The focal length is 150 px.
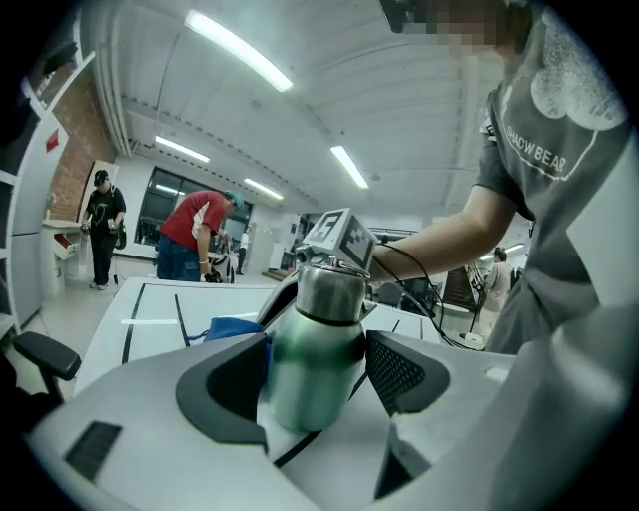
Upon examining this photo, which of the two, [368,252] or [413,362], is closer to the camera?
[413,362]

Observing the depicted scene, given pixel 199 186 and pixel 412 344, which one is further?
pixel 199 186

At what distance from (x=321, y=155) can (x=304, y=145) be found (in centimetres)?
39.8

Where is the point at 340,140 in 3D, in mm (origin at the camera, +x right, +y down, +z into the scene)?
(367, -1936, 2108)

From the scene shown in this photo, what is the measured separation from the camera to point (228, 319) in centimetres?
14.3

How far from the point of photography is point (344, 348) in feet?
0.318

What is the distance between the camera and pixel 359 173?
2.306 meters

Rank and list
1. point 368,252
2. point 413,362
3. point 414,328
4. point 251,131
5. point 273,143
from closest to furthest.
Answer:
point 413,362
point 368,252
point 414,328
point 251,131
point 273,143

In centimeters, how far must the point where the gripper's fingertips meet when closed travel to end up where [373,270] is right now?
15.9

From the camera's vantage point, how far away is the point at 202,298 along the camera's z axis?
293mm

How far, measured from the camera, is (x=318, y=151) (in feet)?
8.178

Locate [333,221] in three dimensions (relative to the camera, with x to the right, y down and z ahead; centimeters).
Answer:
(2.0, -4.7, 19.0)

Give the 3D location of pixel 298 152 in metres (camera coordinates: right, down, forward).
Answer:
(-0.403, -2.075, 2.604)

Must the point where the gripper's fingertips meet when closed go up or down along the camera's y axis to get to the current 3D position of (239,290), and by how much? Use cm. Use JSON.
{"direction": "down", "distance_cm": 4.8}

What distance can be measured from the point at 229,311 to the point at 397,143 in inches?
111.17

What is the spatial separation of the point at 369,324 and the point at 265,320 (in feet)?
1.002

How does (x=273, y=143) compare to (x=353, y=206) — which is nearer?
(x=273, y=143)

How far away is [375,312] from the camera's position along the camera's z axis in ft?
1.625

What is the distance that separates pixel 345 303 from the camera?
10.0 centimetres

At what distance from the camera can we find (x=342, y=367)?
9.3cm

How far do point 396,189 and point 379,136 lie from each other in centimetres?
158.6

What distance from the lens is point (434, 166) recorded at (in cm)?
202.6

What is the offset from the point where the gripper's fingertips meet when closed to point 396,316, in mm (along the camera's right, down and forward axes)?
(266, 155, 367)

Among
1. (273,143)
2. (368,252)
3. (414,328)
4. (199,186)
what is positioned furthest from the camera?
(199,186)

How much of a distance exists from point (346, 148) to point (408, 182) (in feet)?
4.982

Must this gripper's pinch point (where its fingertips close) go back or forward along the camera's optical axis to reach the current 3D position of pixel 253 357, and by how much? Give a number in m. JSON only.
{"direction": "back", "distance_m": 0.040}

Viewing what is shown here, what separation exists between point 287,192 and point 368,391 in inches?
188.23
